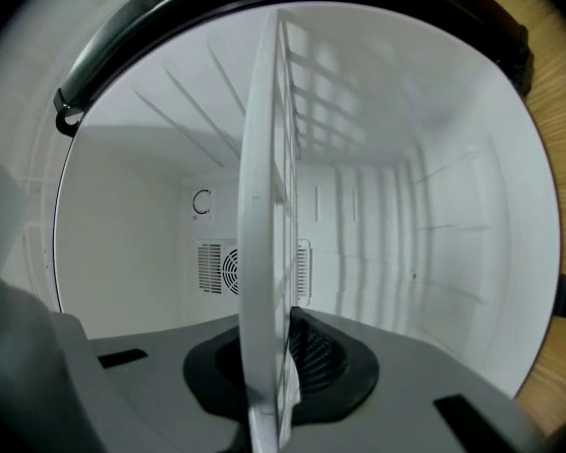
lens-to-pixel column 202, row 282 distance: 9.7 inches
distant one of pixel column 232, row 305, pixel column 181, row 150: Pixel column 232, row 305
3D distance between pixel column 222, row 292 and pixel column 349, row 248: 8.5 inches
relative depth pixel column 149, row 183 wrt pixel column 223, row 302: -2.0 inches
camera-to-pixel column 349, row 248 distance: 8.5 inches
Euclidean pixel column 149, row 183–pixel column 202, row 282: 7.2 inches
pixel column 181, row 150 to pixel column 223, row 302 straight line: 9.5 inches
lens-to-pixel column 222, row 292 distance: 9.4 inches
